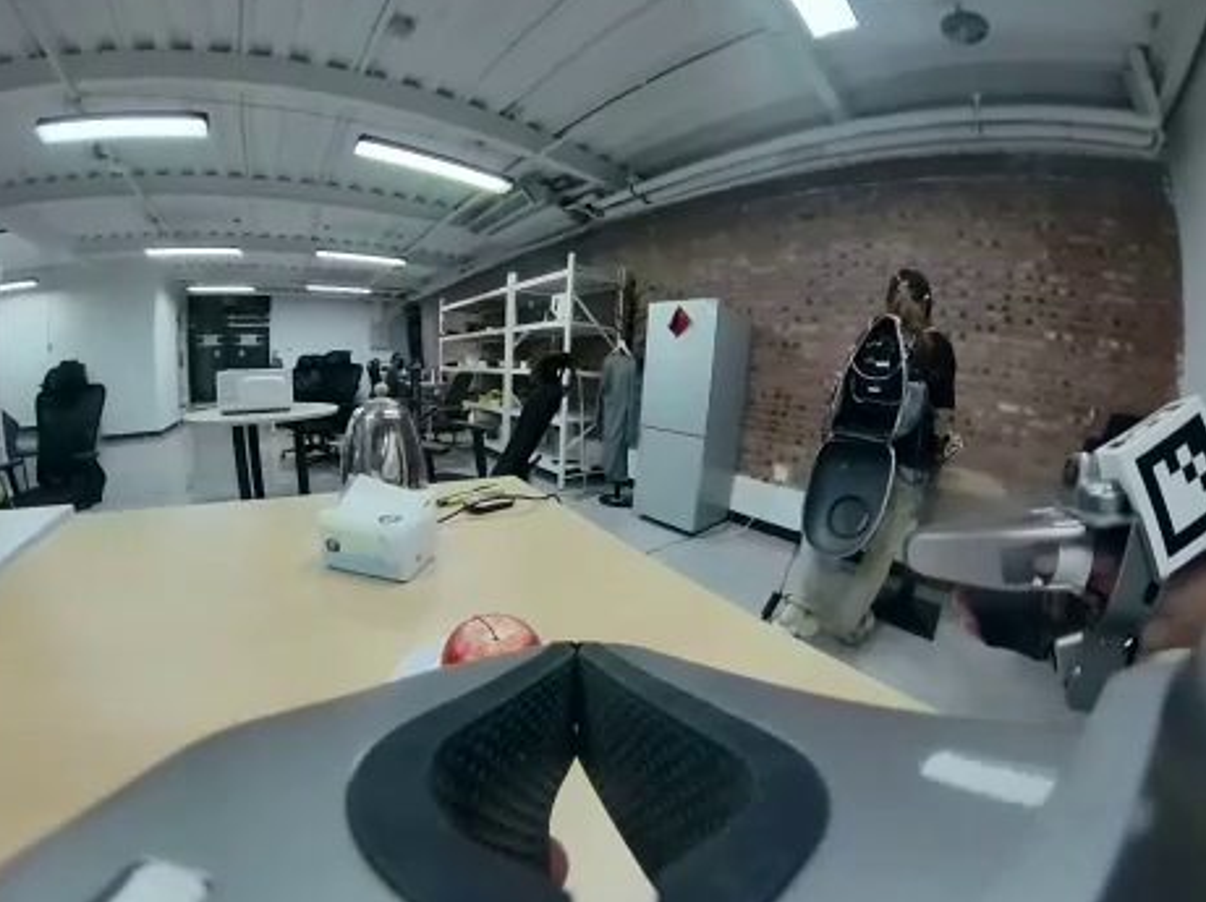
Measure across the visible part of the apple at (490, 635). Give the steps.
Physical span: about 6.4 cm
Edges: (445, 642), (531, 630)
Apparent span = sqrt((531 - 445)^2 + (642 - 630)^2) = 87 px
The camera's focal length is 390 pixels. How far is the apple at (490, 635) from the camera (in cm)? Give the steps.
Distance from the camera = focal length * physical span / apparent span = 390 * 6.4 / 87 = 28.7 cm
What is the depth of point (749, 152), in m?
2.010
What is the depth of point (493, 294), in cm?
403.2
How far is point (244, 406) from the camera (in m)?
1.975
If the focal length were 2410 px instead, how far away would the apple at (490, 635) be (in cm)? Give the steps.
Distance from the camera = focal length * physical span / apparent span = 2410 * 6.4 / 87 = 177.3 cm
